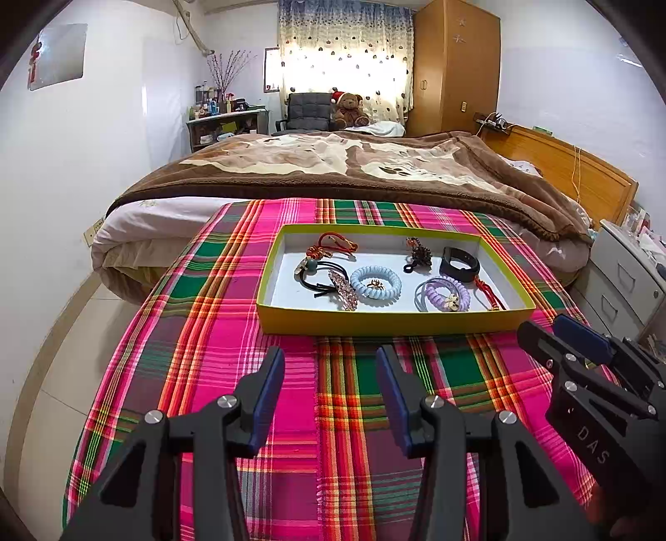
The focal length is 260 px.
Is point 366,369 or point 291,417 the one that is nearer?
point 291,417

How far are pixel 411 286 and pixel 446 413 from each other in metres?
0.21

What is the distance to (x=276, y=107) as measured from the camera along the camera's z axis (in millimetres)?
2124

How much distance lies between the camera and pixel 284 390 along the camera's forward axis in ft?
0.58

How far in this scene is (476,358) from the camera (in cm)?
19.9

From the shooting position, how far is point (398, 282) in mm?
262

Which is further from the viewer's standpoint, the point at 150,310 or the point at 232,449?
the point at 150,310

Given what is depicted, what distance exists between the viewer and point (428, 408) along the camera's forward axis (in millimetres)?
72

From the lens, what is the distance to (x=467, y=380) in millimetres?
183

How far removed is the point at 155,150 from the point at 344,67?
1.93 metres

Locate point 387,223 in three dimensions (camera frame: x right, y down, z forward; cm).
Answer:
(9.4, -10.0, 39.3)

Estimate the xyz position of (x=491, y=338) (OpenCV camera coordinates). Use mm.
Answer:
(163, 52, 216)

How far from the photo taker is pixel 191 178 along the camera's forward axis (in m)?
0.61

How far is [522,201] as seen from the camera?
2.461ft

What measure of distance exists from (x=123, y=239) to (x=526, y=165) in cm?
195.7

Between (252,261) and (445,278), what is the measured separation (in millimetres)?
229

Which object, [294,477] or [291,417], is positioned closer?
[294,477]

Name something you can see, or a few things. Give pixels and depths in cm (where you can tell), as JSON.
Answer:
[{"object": "brown beaded clip", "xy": [419, 251], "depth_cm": 28.9}, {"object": "plaid cloth", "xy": [200, 341], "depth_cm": 20.5}, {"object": "red tassel cord", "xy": [491, 296]}, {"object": "brown blanket", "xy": [333, 167]}, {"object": "blue coil hair tie", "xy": [376, 287]}, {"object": "black wristband", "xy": [459, 263]}]
